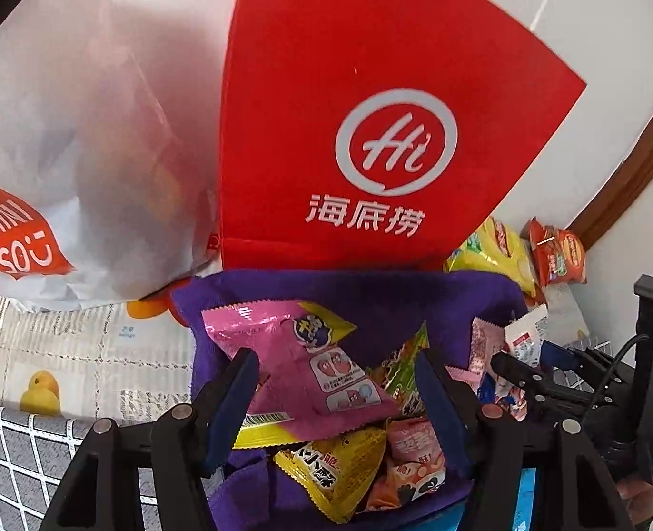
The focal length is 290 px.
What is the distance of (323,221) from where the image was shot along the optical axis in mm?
226

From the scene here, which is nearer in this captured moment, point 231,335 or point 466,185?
point 231,335

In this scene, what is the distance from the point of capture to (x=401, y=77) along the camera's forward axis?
0.445 feet

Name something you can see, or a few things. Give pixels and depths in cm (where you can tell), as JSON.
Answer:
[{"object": "pink packet", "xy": [305, 366], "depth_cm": 15.3}, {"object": "red paper bag", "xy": [367, 114], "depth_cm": 15.6}, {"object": "white Miniso bag", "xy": [57, 162]}, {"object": "purple felt bin", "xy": [343, 290], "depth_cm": 25.7}]

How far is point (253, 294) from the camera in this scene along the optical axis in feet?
0.74

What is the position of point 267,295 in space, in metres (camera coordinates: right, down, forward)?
(-0.047, 0.024, 0.232)

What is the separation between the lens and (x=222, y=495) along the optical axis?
0.12 metres

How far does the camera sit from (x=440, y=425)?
77mm

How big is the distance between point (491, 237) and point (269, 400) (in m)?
0.34

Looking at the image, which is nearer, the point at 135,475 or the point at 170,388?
the point at 135,475

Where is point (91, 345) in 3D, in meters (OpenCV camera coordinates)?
(-0.201, 0.065, 0.183)

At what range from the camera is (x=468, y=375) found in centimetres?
24.0

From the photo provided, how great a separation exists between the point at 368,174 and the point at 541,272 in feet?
1.32

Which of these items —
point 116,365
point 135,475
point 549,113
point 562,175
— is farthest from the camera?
point 562,175

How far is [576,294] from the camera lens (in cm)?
50.5

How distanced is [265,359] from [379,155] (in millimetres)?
145

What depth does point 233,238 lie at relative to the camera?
0.23 metres

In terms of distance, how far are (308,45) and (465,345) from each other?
295mm
